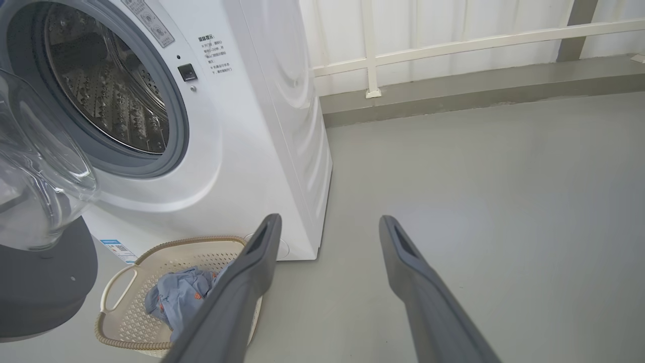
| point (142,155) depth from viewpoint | 51 centimeters |
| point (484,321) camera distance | 42 centimeters |
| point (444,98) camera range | 100 centimeters |
